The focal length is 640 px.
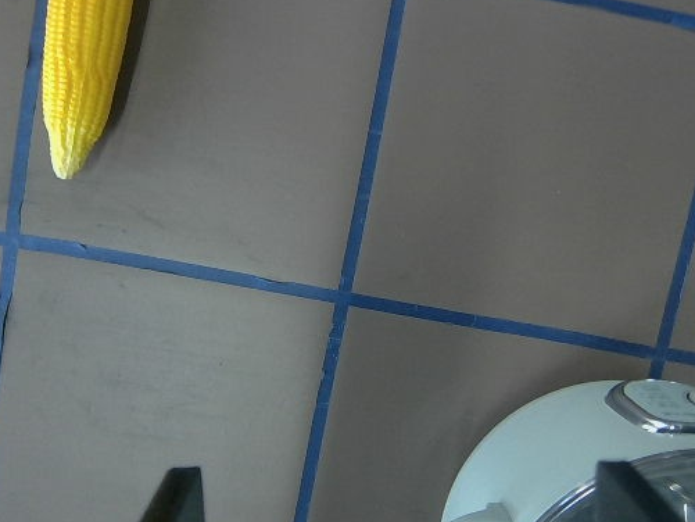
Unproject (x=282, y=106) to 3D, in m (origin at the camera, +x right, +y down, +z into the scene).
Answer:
(-0.046, -0.109, 0.450)

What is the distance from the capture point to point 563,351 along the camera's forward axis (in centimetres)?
48.0

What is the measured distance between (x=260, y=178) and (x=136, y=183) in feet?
0.29

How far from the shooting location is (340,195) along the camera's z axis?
18.11 inches

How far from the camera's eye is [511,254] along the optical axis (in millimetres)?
469

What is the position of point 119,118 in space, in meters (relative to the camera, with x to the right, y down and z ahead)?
(-0.161, -0.100, 0.450)

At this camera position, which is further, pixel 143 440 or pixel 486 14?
pixel 143 440

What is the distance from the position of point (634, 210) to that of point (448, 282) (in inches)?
5.71

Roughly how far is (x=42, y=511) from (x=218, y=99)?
336mm

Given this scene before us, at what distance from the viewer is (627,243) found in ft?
1.54

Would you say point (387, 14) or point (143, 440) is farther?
point (143, 440)

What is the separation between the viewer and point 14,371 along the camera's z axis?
47.2 centimetres

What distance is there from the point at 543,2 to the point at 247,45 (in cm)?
20.9

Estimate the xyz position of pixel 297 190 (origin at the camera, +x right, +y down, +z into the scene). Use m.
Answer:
(-0.036, -0.050, 0.459)

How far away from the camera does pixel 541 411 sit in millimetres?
435

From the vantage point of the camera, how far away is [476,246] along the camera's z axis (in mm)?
468

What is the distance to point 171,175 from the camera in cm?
45.6

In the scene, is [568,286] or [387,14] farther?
[568,286]

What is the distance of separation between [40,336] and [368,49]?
1.031 ft

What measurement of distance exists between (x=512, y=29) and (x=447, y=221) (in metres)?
0.14

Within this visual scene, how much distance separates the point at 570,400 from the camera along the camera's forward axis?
0.43m
